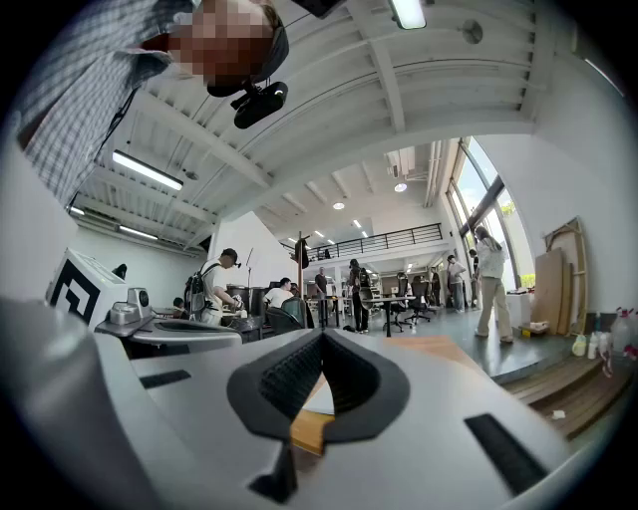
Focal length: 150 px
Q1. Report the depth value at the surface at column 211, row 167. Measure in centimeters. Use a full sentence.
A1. From the lens, the surface at column 211, row 167 is about 173.1 cm away.

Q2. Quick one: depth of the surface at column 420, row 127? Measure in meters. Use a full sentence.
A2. The surface at column 420, row 127 has a depth from the camera of 1.178 m.

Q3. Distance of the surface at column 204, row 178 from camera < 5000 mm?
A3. yes

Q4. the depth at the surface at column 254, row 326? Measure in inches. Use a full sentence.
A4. From the lens, the surface at column 254, row 326 is about 68.4 in away.

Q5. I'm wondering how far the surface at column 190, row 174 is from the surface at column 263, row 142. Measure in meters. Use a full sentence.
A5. The straight-line distance between the surface at column 263, row 142 and the surface at column 190, row 174 is 0.976 m.

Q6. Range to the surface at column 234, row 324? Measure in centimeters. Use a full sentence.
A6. The z-distance from the camera to the surface at column 234, row 324 is 149.5 cm.

